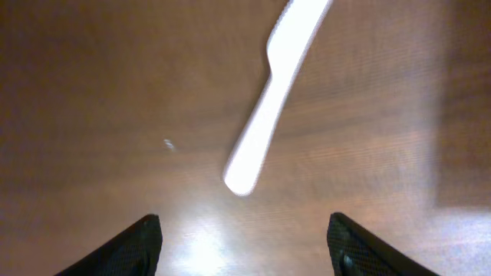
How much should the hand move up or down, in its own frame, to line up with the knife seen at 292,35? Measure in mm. 61 millimeters up
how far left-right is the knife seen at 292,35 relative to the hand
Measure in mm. 31 millimeters to the right
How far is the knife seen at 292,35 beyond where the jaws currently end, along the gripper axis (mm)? 108 millimeters
